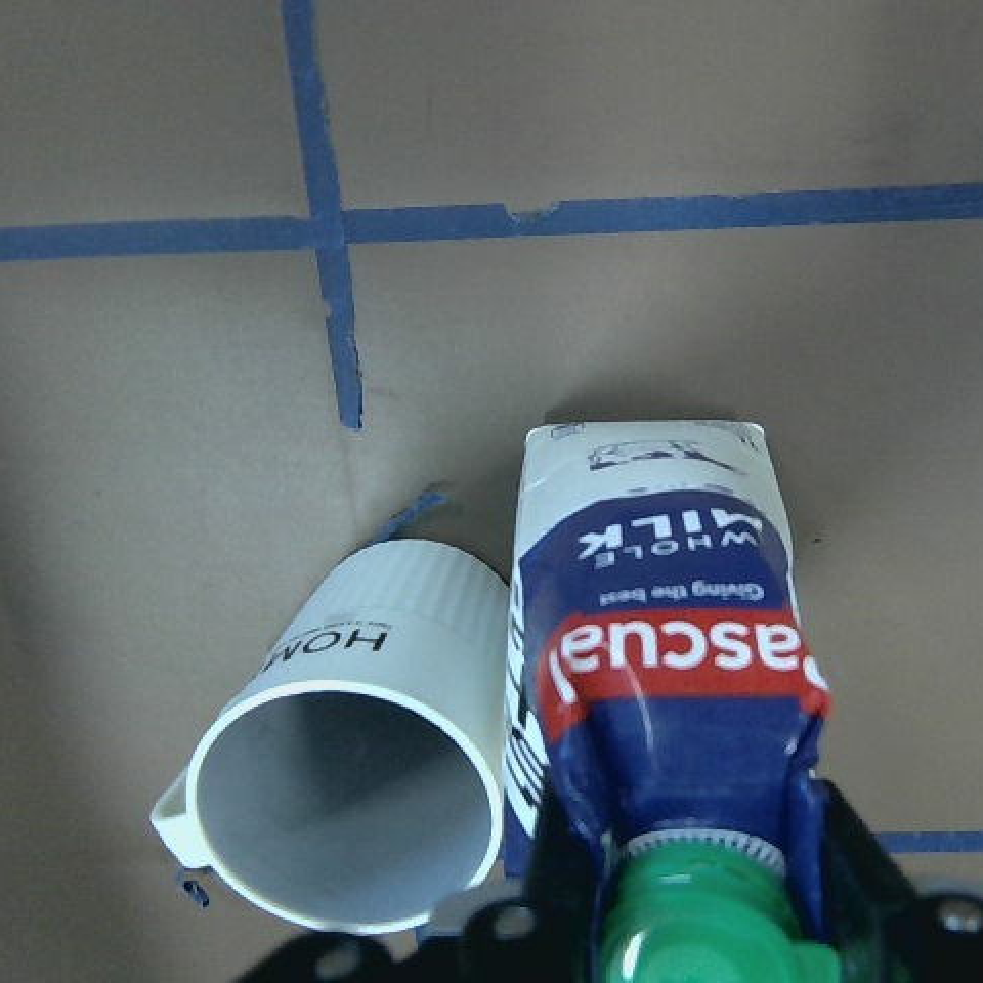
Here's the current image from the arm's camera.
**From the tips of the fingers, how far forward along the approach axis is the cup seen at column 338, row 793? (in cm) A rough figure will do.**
14 centimeters

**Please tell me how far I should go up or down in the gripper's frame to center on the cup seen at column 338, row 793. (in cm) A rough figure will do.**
5 centimeters down

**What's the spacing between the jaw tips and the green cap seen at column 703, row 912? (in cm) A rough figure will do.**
3 centimeters

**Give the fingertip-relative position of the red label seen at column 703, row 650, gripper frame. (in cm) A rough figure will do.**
0 centimeters right, 3 centimeters up and 0 centimeters back

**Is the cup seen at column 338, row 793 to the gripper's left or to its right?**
left

